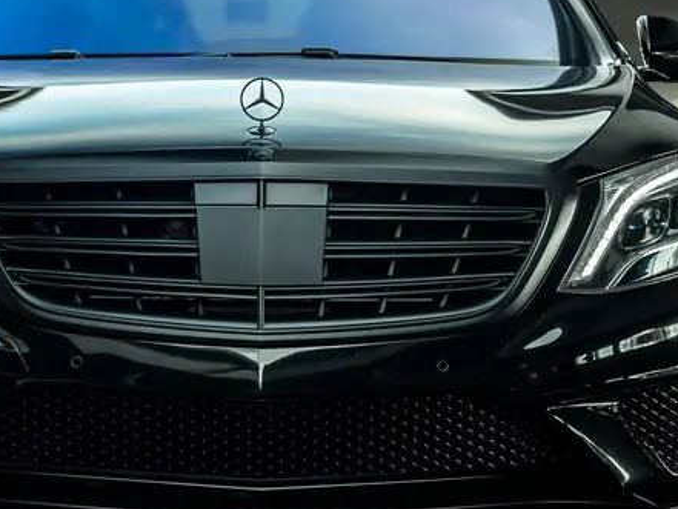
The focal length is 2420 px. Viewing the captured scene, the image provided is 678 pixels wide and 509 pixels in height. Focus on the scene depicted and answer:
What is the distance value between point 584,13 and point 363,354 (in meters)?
1.93

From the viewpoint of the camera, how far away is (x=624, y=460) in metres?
5.03

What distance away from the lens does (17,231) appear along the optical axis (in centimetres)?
507

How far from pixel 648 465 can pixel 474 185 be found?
2.26 feet

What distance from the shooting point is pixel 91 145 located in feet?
16.9

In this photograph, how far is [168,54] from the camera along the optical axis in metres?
6.16

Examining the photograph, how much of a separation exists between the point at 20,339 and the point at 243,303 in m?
0.46

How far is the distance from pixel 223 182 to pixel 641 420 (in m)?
1.00

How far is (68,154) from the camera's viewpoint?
5128mm

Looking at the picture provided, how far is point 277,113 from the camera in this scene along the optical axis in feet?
17.6

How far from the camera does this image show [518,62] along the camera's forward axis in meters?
6.23

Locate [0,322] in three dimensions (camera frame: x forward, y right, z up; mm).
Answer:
(4937, -693, -139)

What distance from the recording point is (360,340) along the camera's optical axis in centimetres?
492

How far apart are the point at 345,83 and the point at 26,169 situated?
937 mm

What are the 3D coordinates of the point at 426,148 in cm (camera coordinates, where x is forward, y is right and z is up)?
(519, 19, 23)

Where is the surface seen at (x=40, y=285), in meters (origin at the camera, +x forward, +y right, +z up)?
(5.02, -0.62, -0.06)

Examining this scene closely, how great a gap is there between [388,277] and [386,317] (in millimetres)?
89

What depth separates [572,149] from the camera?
525cm
